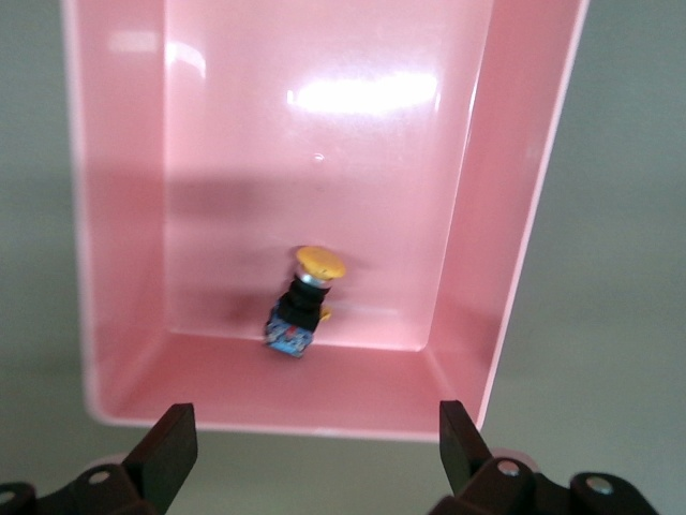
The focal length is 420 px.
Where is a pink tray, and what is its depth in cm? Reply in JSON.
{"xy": [247, 131], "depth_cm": 29.7}
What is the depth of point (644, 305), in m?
0.36
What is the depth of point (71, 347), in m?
0.34
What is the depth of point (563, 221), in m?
0.33
